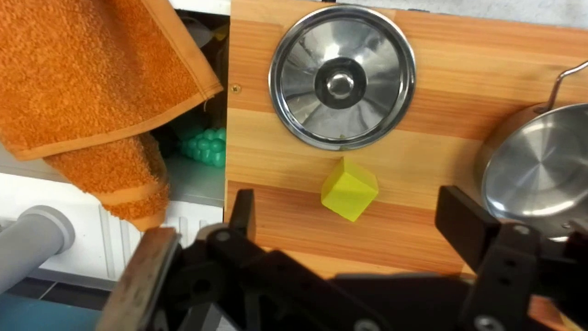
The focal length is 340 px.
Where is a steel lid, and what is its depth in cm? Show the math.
Pixel: (371, 50)
Edge pixels: (268, 78), (415, 78)
Apparent size = 415 - 268 = 147 px
True size ≈ 10.0 cm
Depth = focal length × true size / apparent size = 340 × 10.0 / 147 = 23.1 cm
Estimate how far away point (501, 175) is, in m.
0.233
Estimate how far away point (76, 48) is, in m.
0.229
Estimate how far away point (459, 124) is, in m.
0.237
